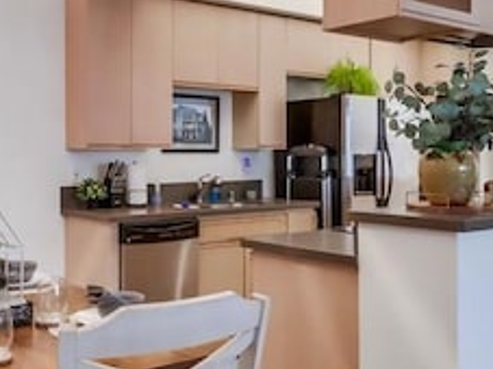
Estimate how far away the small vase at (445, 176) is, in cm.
244.5
